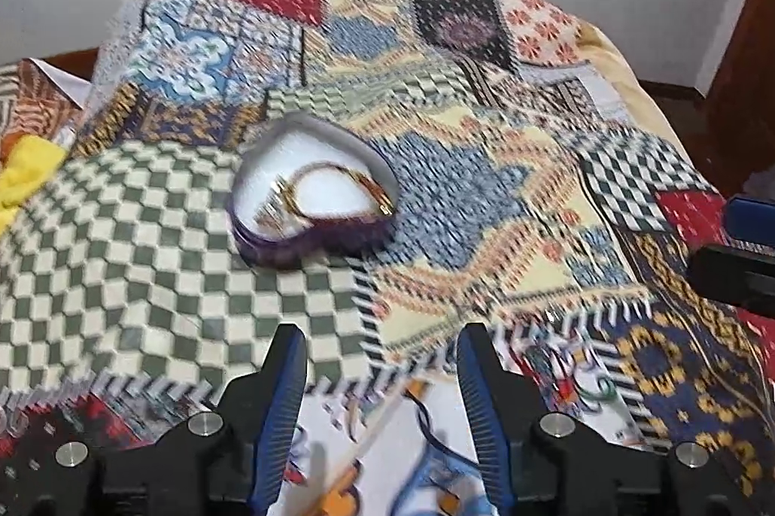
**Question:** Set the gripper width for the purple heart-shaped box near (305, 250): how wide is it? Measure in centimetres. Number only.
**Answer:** 9.8

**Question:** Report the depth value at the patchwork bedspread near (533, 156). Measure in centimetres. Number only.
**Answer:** 32.3

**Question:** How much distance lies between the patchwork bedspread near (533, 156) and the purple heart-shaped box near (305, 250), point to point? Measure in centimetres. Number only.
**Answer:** 17.7

